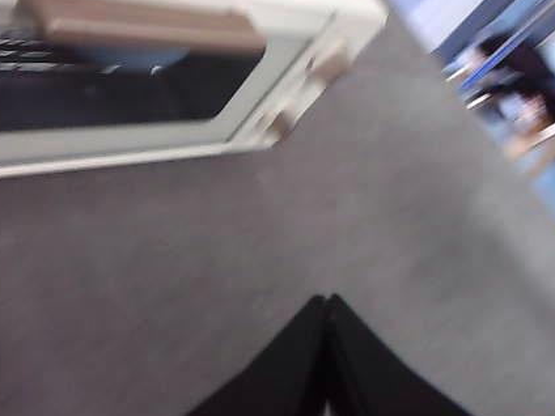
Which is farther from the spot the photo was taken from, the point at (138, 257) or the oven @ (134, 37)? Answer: the point at (138, 257)
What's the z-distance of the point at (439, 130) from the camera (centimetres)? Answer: 89.5 centimetres
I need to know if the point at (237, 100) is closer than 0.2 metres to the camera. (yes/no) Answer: no
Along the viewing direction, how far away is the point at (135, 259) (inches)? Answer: 18.0 inches
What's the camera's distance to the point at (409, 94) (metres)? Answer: 0.900 metres
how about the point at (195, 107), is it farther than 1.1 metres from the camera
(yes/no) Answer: no
